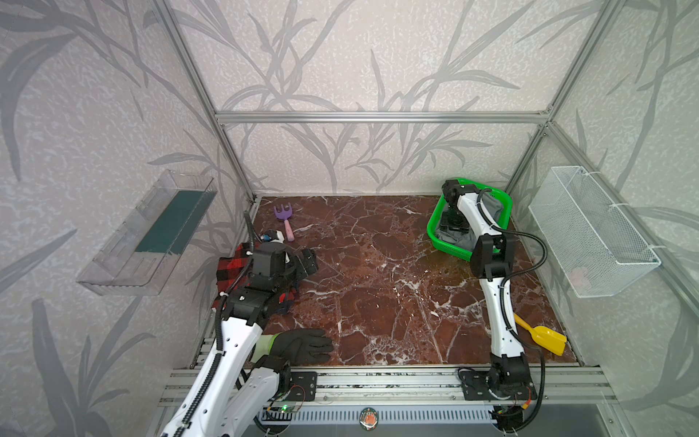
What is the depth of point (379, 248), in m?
1.059
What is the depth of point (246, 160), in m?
1.137
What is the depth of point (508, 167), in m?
1.184
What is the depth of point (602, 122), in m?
0.787
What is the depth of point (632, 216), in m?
0.671
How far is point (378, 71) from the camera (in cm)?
87.5
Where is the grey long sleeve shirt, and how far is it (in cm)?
(491, 203), 109.5 cm
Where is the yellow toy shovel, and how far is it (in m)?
(548, 339), 0.835 m
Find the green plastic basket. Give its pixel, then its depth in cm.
(508, 201), 110.0 cm
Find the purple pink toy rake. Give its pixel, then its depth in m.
(284, 213), 1.170 m
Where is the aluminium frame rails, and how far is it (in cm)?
(356, 386), 76.7 cm
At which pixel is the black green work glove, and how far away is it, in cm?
(274, 350), 81.4 cm
